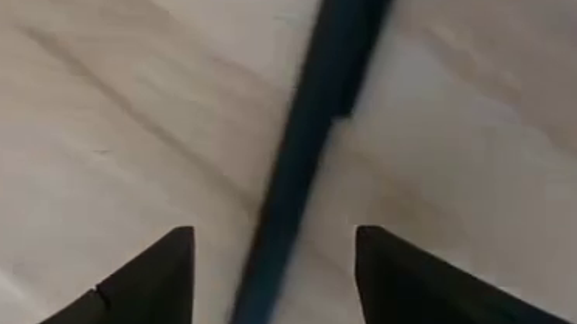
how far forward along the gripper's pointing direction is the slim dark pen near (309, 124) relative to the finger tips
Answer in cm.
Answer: 0.7 cm
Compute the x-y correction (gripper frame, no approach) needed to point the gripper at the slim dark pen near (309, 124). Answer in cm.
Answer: right 0.7 cm, up 2.5 cm
